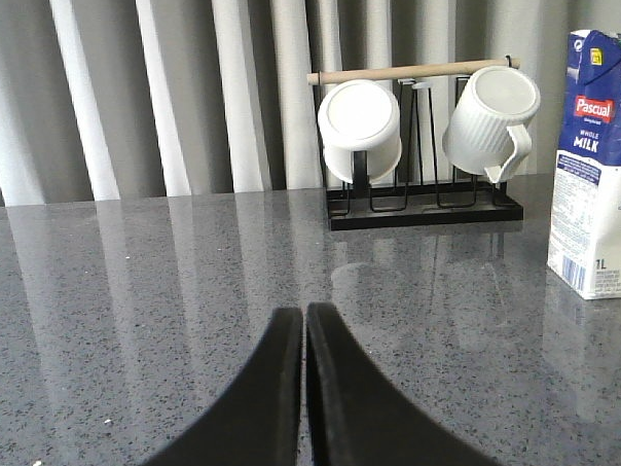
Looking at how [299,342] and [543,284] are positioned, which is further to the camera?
[543,284]

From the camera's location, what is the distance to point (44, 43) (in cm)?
75.6

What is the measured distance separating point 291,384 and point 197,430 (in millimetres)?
17

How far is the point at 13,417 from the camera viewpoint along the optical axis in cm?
32.5

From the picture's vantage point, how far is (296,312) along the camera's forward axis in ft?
0.35

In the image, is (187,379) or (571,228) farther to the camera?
(571,228)

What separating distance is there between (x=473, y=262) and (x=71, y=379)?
0.35 meters

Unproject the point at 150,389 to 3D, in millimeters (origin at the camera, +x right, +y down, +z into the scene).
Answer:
(-105, 103, 340)

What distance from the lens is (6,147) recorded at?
2.549ft

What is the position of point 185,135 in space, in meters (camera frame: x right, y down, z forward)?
(-0.189, -0.148, 0.762)

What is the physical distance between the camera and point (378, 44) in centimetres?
69.1

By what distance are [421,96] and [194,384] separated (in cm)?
51.4

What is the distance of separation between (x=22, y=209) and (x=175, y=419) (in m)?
0.63

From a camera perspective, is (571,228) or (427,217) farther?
(427,217)

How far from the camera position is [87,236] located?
64.7 cm

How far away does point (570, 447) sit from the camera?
26.6 centimetres

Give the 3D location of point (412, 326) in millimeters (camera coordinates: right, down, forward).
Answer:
(77, 71, 384)

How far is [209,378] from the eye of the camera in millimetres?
346

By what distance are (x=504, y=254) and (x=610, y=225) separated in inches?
4.84

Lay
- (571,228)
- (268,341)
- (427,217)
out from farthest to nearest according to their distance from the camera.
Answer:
(427,217)
(571,228)
(268,341)

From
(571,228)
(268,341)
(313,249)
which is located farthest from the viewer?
(313,249)

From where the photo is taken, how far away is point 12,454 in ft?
0.97

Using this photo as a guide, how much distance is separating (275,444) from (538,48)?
761 millimetres
